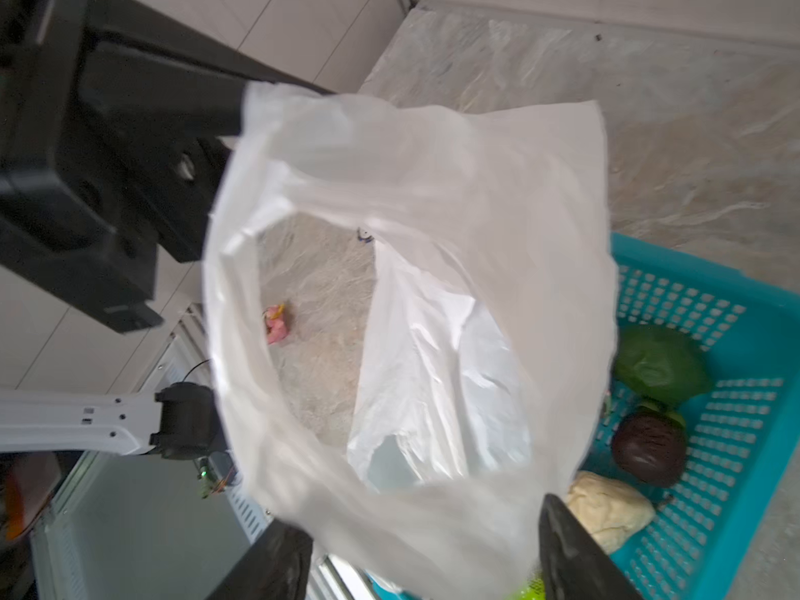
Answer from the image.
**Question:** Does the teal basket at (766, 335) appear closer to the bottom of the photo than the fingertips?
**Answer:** no

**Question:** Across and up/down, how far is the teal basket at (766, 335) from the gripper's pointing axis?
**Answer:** 255 mm to the right and 40 mm down

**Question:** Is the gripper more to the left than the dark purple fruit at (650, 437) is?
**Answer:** yes

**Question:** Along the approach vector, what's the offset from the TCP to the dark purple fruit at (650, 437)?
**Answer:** 153 mm

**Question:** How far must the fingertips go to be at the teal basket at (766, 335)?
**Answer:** 303 mm

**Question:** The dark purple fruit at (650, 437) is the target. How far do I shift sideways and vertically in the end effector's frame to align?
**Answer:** 191 mm to the right and 131 mm down

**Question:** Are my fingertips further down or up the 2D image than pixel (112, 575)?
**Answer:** up

